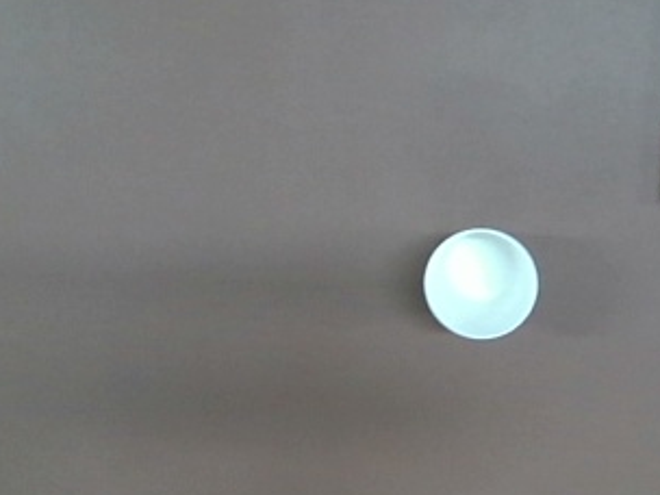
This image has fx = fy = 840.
I want to know how far point (587, 378) is from the camera. Give it in inches. A rough figure will do. Reply in plain English.
The camera is 25 in from point (587, 378).
Tell me how far into the scene point (300, 168) sits, measured from the camera. Give it in inches. A rough figure will do. Reply in plain English.
I'd say 26 in.
Checking: how far is point (541, 281) from my camera right now, in inches? A rough figure will do. Reply in plain English.
25 in.
please estimate depth for point (404, 359)
Give it in inches. A rough figure will do. Reply in plain English.
About 26 in from the camera.
